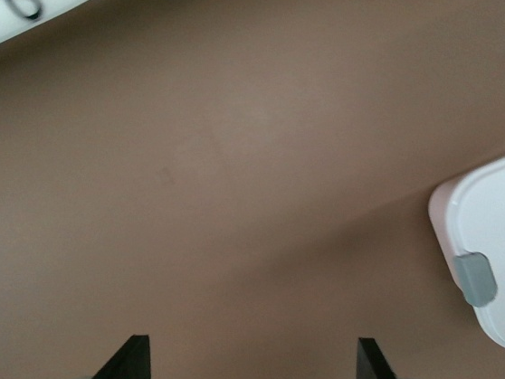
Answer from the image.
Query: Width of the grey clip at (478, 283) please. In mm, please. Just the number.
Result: 36
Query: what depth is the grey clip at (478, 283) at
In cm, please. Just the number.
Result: 41.3
